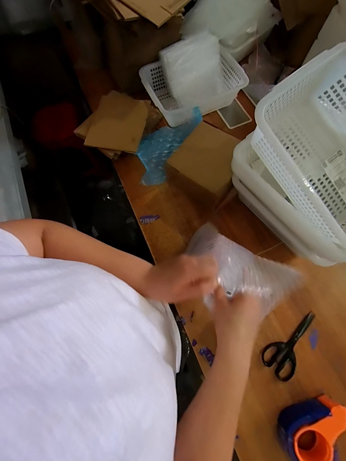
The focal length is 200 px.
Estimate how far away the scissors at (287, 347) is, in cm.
54.5
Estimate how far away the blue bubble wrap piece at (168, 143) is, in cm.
72.8
